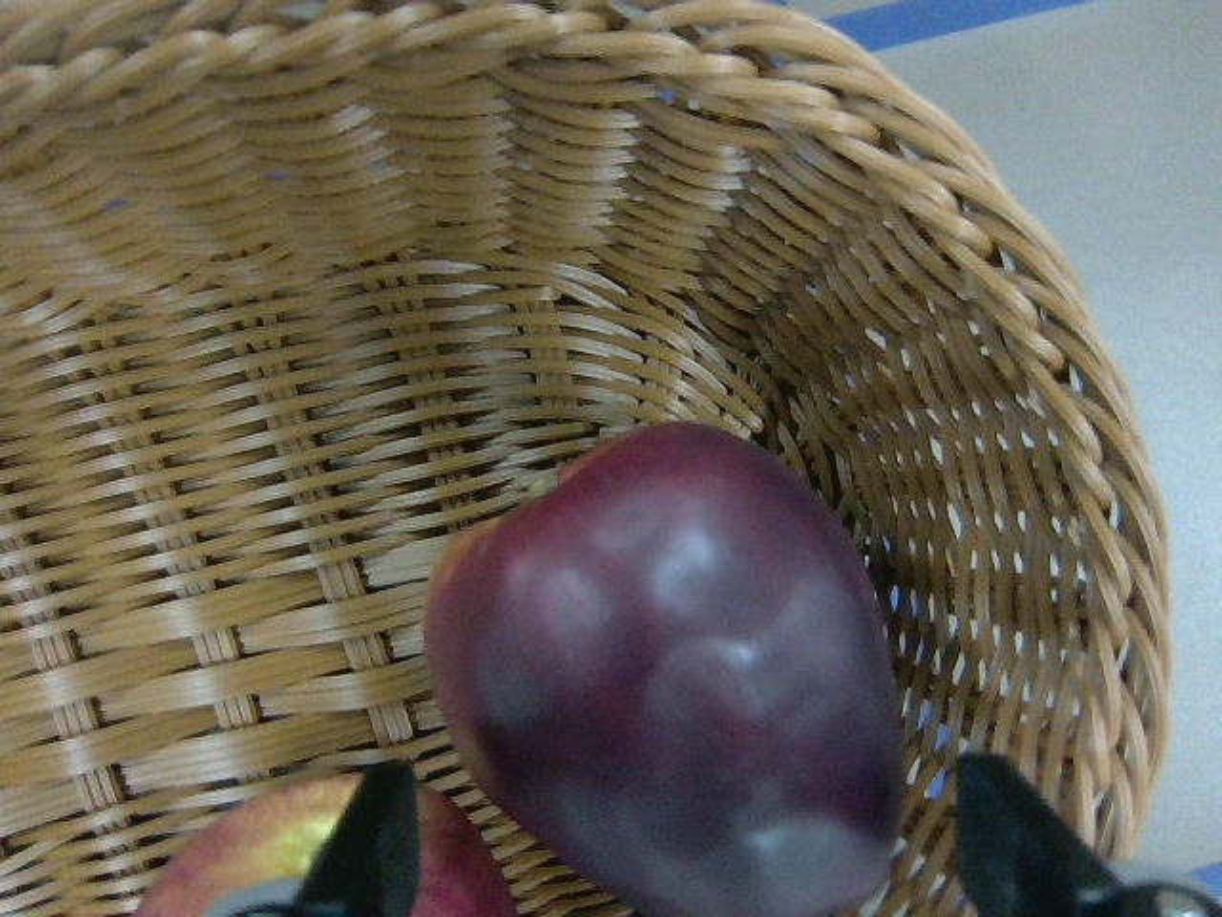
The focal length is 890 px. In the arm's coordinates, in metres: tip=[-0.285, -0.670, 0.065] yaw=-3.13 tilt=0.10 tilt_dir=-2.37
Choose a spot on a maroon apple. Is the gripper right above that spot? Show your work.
Maroon apple: at (659, 658)
Going straight down, the gripper lands at: (680, 778)
Offset right in the picture ≈ -0.006 m
Offset up in the picture ≈ 0.026 m
Picture right, in the arm's axes = (cos(yaw), sin(yaw)) = (cos(-3.13), sin(-3.13)) = (-1.000, -0.012)
Picture up, in the arm's axes = (-sin(yaw), cos(yaw)) = (0.012, -1.000)
Move = offset right · picture right + offset up · picture up = -0.006 · (-1.000, -0.012) + 0.026 · (0.012, -1.000) = (0.006, -0.026) m
New position = tip + move = (-0.285, -0.670) + (0.006, -0.026) = (-0.279, -0.696) m
Length of the move = √(0.006² + (-0.026)²) = 0.027 m
Lined up (within 0.02 m)? 0.027 ≥ 0.02, so no
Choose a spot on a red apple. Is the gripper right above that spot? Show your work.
Red apple: at (270, 839)
Going straight down, the gripper lands at: (680, 778)
Offset right in the picture ≈ -0.079 m
Offset up in the picture ≈ -0.016 m
Picture right, in the arm's axes = (cos(yaw), sin(yaw)) = (cos(-3.13), sin(-3.13)) = (-1.000, -0.012)
Picture up, in the arm's axes = (-sin(yaw), cos(yaw)) = (0.012, -1.000)
Move = offset right · picture right + offset up · picture up = -0.079 · (-1.000, -0.012) + (-0.016) · (0.012, -1.000) = (0.079, 0.017) m
New position = tip + move = (-0.285, -0.670) + (0.079, 0.017) = (-0.206, -0.653) m
Length of the move = √(0.079² + 0.017²) = 0.081 m
Lined up (within 0.02 m)? 0.081 ≥ 0.02, so no
